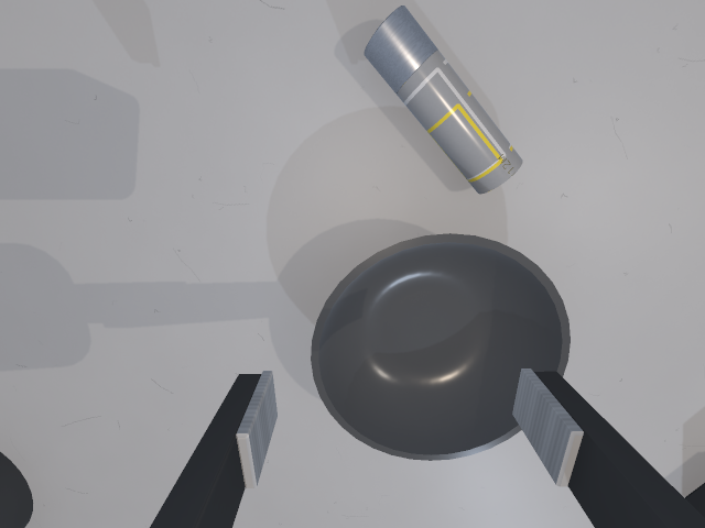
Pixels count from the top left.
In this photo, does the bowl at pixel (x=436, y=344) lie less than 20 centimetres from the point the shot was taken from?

Yes.

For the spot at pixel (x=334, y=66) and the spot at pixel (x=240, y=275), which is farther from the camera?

the spot at pixel (x=240, y=275)

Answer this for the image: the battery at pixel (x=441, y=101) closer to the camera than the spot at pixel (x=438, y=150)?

Yes.

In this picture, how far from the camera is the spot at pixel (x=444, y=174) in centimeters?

Its depth is about 12.5 centimetres.

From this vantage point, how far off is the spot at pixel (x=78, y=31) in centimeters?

I'd estimate 11.2 centimetres.

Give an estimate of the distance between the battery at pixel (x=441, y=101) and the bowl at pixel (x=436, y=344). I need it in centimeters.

approx 9.9 centimetres

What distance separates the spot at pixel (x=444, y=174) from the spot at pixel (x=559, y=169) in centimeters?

Approximately 4.6 centimetres.

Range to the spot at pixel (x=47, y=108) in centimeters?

Maybe 11.9 centimetres.

